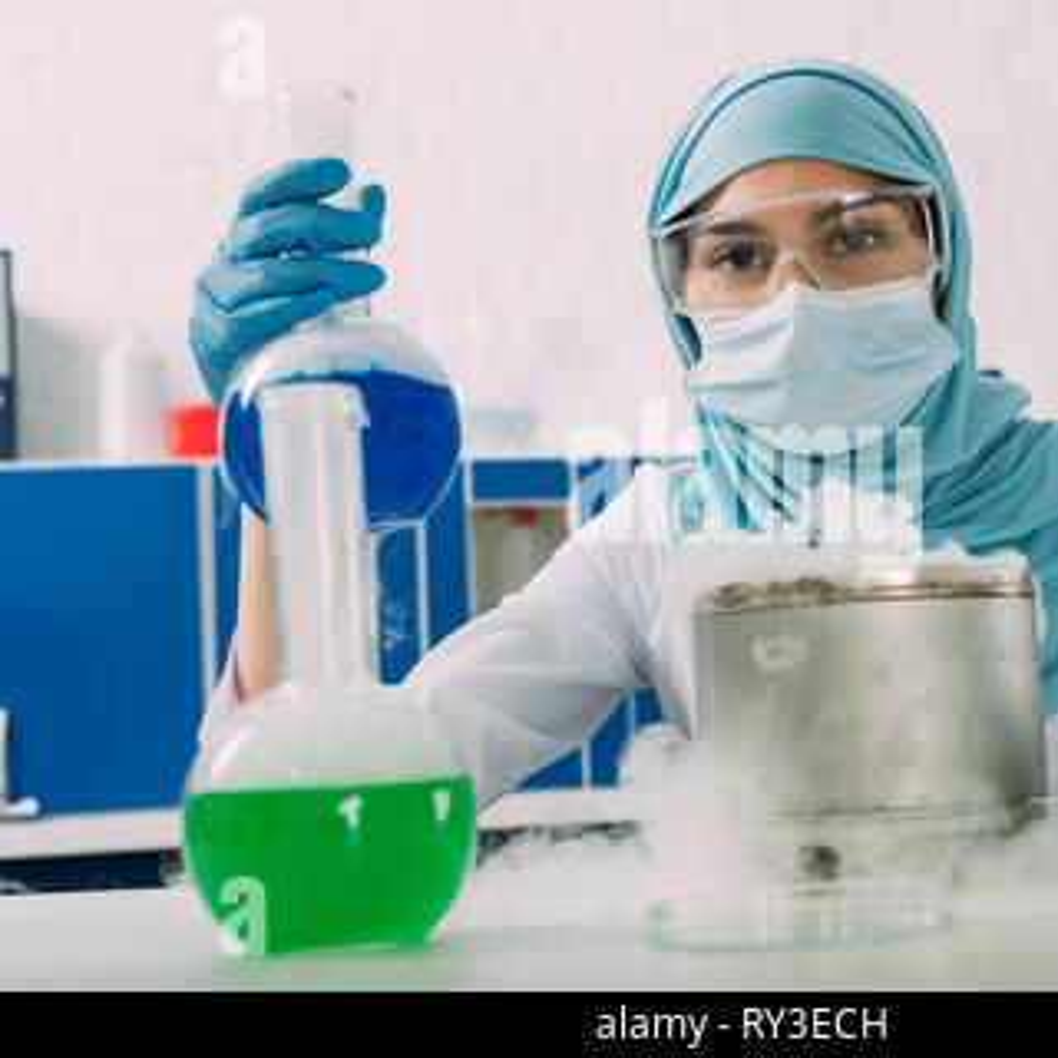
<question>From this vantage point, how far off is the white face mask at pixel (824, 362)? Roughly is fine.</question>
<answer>Roughly 54 in</answer>
